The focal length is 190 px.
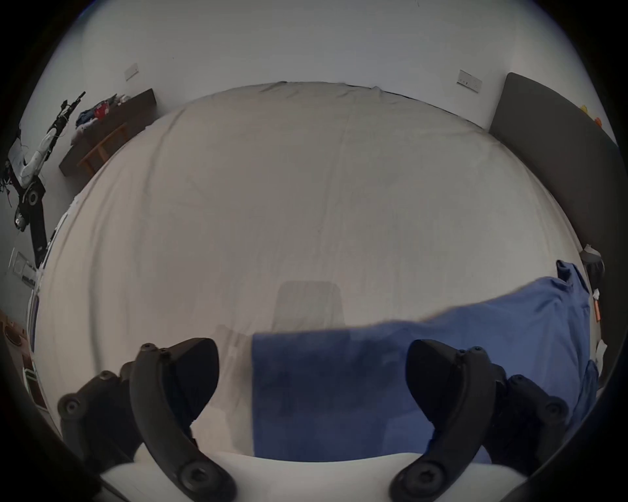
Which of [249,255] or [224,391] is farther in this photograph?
[249,255]

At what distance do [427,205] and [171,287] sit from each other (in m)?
0.27

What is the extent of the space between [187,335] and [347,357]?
0.11m

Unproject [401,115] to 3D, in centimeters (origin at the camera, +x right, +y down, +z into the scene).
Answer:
(25.2, -39.5, 40.4)

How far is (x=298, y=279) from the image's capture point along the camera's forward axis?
0.439 ft

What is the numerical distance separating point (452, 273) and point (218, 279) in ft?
0.65

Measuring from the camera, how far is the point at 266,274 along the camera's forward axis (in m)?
0.14

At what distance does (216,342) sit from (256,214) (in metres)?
0.12

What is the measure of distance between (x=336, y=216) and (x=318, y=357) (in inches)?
4.67

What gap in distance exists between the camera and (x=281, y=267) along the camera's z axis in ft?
0.46

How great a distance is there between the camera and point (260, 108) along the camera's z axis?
0.39 m

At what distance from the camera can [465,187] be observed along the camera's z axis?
21.5 cm

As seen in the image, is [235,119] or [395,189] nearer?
[395,189]

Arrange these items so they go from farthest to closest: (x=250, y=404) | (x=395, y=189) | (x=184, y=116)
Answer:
(x=184, y=116) → (x=395, y=189) → (x=250, y=404)

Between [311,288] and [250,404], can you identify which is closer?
[250,404]

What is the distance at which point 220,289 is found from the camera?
0.13 meters

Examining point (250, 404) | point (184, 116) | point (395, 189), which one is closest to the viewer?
point (250, 404)

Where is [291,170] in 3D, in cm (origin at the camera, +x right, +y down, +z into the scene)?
(-2.7, -9.8, 21.1)

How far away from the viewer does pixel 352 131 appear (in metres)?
0.29

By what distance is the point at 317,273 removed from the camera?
137mm

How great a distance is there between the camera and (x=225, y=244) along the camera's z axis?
14.9 cm

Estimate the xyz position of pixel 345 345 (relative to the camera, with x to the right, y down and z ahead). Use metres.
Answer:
(0.020, 0.059, 0.108)

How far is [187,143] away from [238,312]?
1.273 ft
